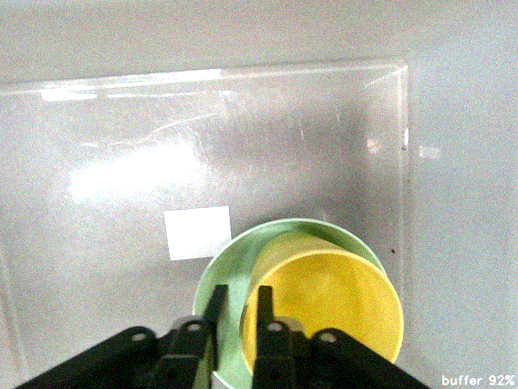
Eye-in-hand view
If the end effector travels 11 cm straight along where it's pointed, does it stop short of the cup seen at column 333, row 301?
No

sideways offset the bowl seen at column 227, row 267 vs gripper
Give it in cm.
1.2 cm to the left

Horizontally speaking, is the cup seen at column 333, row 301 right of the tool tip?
Yes

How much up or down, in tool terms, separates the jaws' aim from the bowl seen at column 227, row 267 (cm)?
1.2 cm up

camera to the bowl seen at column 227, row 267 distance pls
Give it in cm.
~20.7 cm

